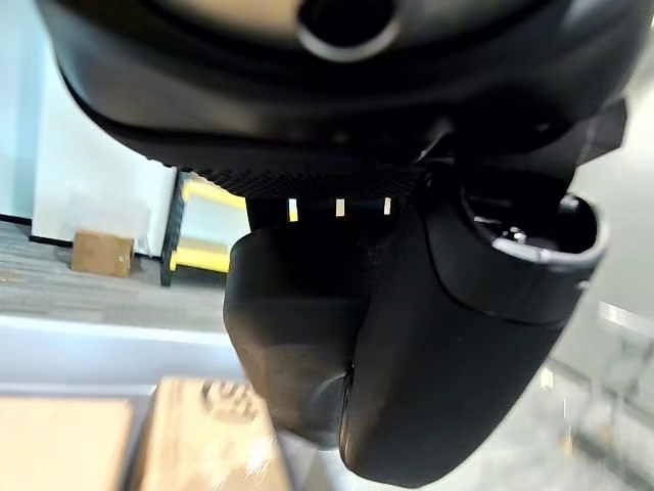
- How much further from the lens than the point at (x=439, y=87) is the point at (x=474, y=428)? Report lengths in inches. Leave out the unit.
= 0.9
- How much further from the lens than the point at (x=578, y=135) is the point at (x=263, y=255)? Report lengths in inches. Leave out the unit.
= 1.4
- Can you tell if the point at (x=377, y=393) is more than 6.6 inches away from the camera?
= no
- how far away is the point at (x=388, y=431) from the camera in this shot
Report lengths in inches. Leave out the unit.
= 3.0
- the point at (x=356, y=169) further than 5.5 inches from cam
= no
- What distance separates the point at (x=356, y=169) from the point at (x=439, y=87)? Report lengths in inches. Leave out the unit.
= 0.8
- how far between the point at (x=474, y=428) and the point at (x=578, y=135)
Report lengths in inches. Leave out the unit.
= 2.5
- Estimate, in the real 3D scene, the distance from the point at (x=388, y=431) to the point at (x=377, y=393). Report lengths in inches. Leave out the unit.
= 0.4
